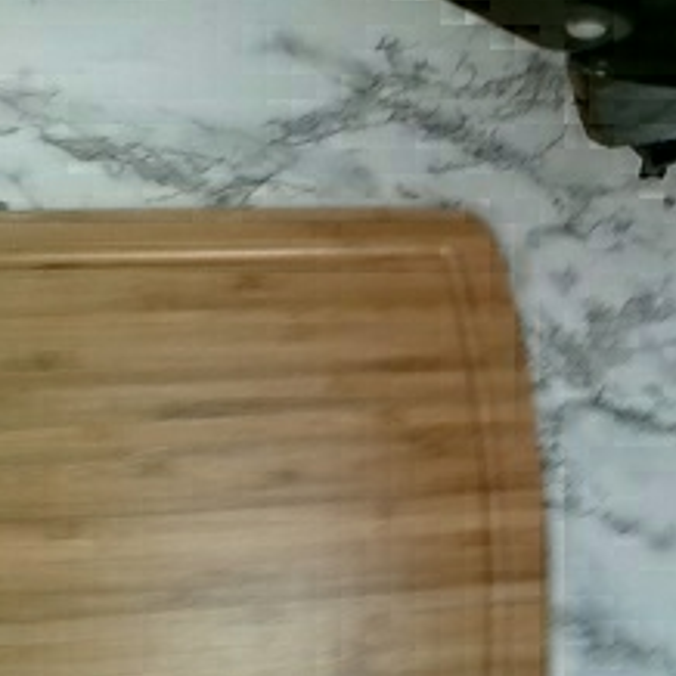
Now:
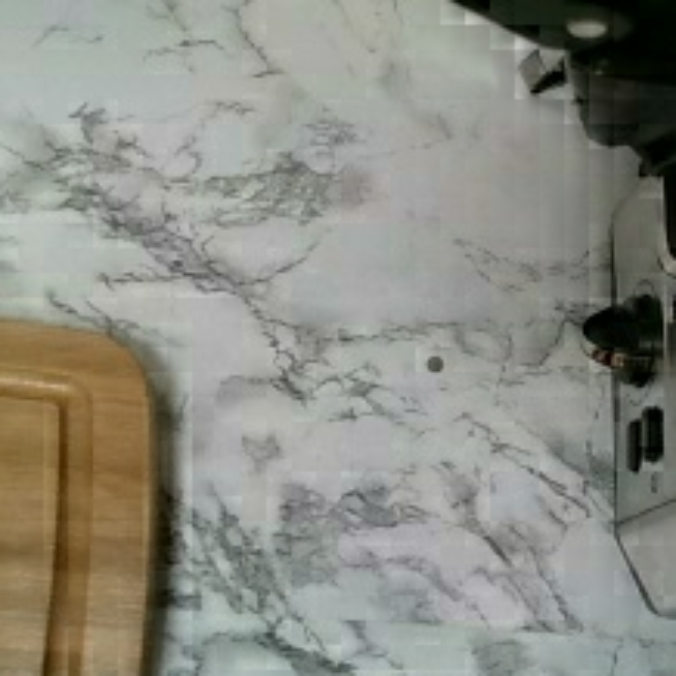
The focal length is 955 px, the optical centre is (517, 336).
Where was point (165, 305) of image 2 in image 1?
[477, 184]
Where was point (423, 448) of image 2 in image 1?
[672, 263]
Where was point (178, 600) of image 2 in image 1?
[534, 385]
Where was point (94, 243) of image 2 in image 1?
[417, 145]
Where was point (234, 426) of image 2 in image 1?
[543, 264]
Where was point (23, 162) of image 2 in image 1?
[352, 91]
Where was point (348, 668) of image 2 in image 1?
[651, 416]
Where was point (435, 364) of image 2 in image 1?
[669, 201]
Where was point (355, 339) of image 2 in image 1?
[610, 191]
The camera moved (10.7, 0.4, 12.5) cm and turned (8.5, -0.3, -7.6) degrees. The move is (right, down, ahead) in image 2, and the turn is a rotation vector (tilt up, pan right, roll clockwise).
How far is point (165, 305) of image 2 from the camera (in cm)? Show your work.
In image 1: (477, 184)
Lens distortion: small
Corrected for the turn = (477, 184) rotated by (-8.5, 0.3, 7.6) degrees = (493, 323)
Disparity in x = 493 - 165 = 328 px
Pixels from centre = 493 - 517 = -24 px
Depth = (focal length * move right - pixels from centre * move ahead) / disparity = (955 * 10.7 - (-24) * 12.5) / 328 = (10218.5 - (-300)) / 328 = 10518.5 / 328 = 32.1 cm
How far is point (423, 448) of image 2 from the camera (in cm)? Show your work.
In image 1: (672, 263)
Lens distortion: small
Corrected for the turn = (672, 263) rotated by (-8.5, 0.3, 7.6) degrees = (676, 426)
Disparity in x = 676 - 423 = 253 px
Pixels from centre = 676 - 517 = 159 px
Depth = (focal length * move right - pixels from centre * move ahead) / disparity = (955 * 10.7 - 159 * 12.5) / 253 = (10218.5 - 1987.5) / 253 = 8231 / 253 = 32.5 cm
